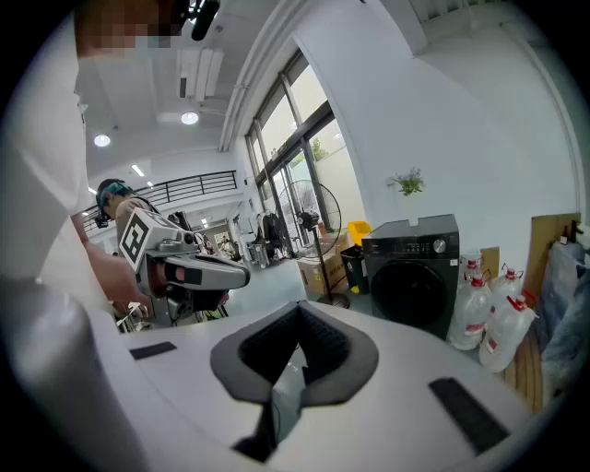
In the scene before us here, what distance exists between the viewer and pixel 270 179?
12.007 feet

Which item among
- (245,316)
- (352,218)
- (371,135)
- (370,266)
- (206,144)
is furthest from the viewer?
(206,144)

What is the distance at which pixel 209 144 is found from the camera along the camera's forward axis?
13.374ft

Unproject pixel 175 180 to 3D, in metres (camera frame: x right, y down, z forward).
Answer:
(-4.208, -1.947, 3.739)

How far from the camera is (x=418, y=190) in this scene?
0.726 meters

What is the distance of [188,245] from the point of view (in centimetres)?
18.1

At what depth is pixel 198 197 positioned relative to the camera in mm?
4211

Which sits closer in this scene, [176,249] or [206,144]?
[176,249]

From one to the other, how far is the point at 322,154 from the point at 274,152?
1415mm

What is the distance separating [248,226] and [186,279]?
17.214 ft

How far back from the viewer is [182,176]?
12.680 ft

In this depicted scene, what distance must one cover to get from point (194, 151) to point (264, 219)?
398.4cm

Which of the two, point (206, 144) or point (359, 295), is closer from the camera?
point (359, 295)

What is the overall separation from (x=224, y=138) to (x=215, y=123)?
2.089 ft

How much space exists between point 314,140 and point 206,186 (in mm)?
4154

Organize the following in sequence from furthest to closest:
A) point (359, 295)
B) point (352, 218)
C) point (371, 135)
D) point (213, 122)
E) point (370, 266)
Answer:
point (213, 122)
point (352, 218)
point (359, 295)
point (371, 135)
point (370, 266)

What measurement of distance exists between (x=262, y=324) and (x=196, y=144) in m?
6.094

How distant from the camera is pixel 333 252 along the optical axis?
1.939 meters

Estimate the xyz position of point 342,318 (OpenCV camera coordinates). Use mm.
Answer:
(28, 51, 77)

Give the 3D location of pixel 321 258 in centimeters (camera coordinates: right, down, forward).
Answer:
(25.7, 23.8, 147.4)

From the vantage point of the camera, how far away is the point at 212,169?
173.46 inches

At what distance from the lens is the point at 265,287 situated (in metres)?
2.632

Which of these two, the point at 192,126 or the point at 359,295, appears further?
the point at 192,126
